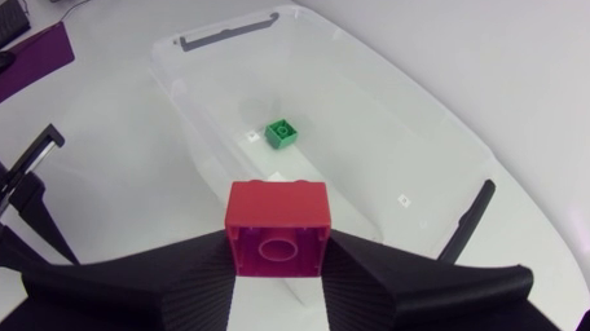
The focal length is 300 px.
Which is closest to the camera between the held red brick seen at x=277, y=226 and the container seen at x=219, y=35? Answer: held red brick
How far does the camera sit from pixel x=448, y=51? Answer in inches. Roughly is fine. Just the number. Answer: 19
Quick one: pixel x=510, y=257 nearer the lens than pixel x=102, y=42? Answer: Yep
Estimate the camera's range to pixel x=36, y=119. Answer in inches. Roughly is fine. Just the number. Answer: 14
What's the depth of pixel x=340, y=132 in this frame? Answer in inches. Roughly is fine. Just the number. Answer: 13
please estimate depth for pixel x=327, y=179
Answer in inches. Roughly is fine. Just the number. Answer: 15
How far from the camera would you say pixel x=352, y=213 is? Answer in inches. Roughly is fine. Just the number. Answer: 14
